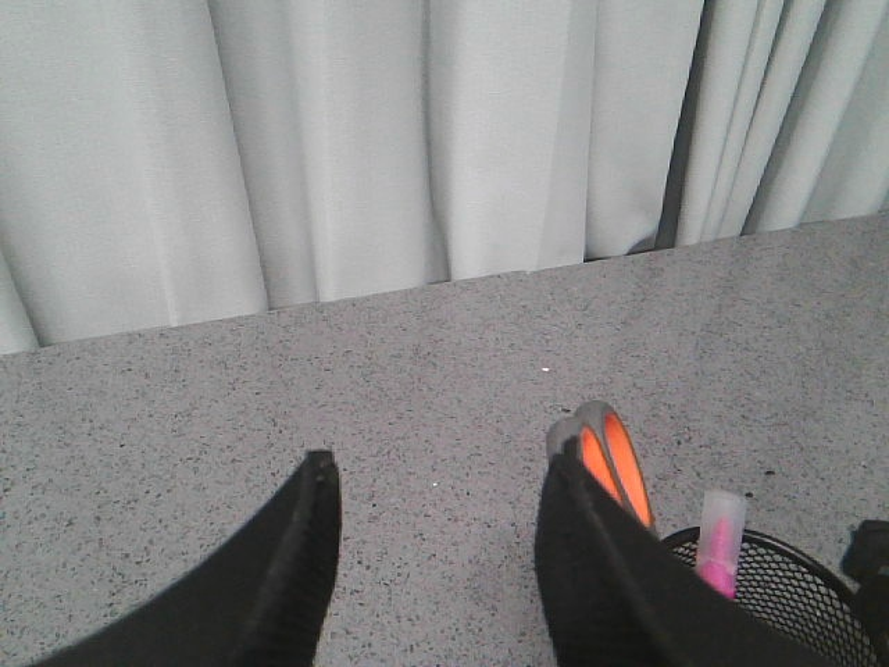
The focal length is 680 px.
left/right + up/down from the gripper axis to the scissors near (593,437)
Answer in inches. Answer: The gripper should go 2 inches right and 2 inches down.
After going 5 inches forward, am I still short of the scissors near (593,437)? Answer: No
